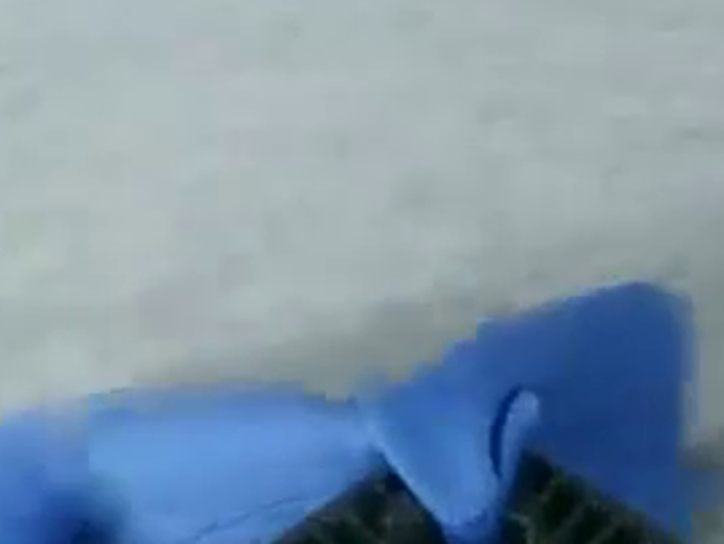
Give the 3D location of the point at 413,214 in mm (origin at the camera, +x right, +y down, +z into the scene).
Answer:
(12, -14, 288)

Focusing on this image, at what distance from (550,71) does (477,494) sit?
17.6cm

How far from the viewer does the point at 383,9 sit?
30.2 cm

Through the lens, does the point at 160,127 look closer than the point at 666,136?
No

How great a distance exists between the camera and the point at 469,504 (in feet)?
0.409

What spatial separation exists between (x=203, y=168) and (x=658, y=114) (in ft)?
0.366

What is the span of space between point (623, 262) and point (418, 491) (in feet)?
0.504

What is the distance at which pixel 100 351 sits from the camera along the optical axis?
30.7cm

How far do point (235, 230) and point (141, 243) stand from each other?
0.024 meters

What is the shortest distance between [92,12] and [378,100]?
0.082 metres

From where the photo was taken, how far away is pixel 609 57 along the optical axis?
0.280 metres

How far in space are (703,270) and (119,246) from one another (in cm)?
14.2

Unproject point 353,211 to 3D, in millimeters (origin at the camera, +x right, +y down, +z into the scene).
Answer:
(-2, -14, 293)

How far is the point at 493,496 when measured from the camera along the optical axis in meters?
0.126

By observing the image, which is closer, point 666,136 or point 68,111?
point 666,136

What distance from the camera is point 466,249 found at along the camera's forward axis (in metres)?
0.281

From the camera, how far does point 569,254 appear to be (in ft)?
0.895

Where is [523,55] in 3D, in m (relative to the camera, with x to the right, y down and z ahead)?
(0.038, -0.051, 0.287)

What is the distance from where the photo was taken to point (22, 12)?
337 mm

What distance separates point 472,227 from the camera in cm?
28.2

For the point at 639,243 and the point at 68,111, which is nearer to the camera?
the point at 639,243
